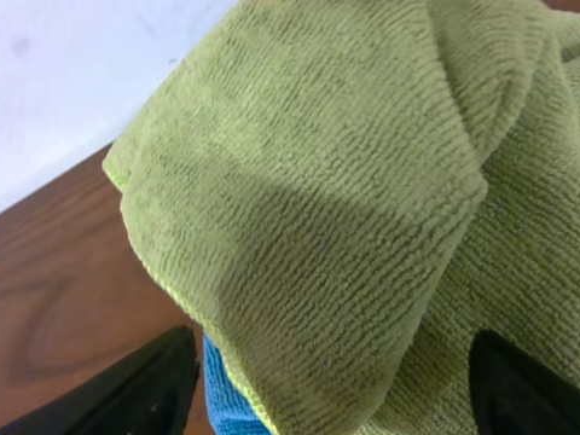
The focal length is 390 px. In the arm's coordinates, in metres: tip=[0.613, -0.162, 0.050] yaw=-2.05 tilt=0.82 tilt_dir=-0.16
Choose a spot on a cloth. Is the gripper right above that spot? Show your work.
Cloth: pixel (389, 167)
Spot straight below the gripper: (330, 359)
Offset right in the picture: about 0.020 m
Offset up in the picture: about 0.038 m
Picture right, in the arm's axes = (cos(yaw), sin(yaw)) = (cos(-2.05), sin(-2.05)) = (-0.461, -0.887)
Picture up, in the arm's axes = (-sin(yaw), cos(yaw)) = (0.887, -0.461)
Move = offset right * picture right + offset up * picture up = 0.020 * (-0.461, -0.887) + 0.038 * (0.887, -0.461) = (0.024, -0.035) m
Target = tip + move = (0.613, -0.162) + (0.024, -0.035) = (0.637, -0.197) m
Length of the move = sqrt(0.024^2 + (-0.035)^2) = 0.042 m
Lined up (within 0.02 m)? 0.042 >= 0.02, so no
